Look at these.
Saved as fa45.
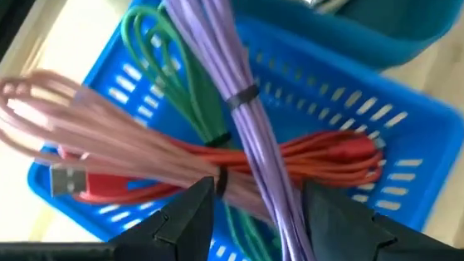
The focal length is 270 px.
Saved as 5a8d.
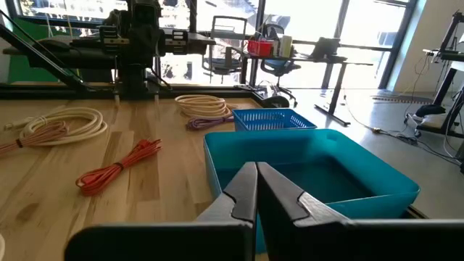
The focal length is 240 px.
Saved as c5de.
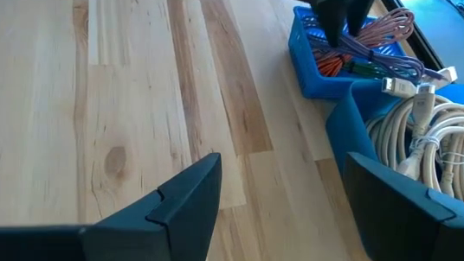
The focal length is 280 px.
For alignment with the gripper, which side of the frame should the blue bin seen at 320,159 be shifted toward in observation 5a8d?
left
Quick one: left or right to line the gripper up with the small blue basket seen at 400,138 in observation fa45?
right
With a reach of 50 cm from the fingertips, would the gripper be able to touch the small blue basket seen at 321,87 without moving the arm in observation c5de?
Yes
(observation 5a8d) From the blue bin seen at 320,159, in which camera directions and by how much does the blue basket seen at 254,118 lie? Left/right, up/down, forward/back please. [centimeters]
10.9 left / 7.6 up / 11.4 forward
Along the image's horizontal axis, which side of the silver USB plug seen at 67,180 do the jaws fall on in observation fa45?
right
